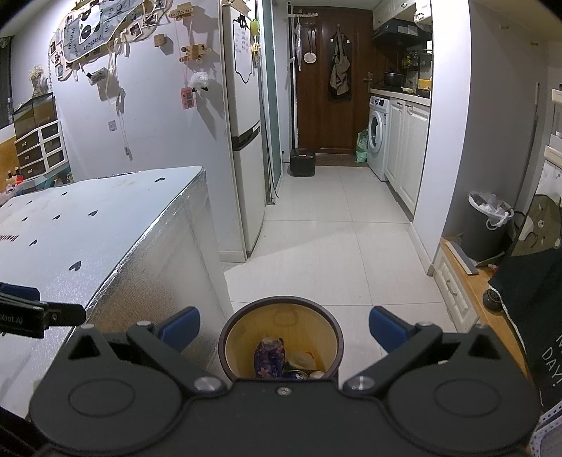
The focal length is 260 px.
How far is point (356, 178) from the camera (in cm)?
252.7
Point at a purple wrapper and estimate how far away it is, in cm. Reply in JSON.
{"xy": [268, 356], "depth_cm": 59.4}
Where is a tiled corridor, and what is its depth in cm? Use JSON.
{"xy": [334, 225], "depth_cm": 181.1}
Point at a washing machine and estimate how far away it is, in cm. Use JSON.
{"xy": [378, 137], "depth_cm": 230.7}
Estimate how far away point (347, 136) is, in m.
2.96
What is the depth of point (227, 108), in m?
1.03
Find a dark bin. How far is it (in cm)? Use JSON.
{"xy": [486, 229], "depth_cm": 91.2}
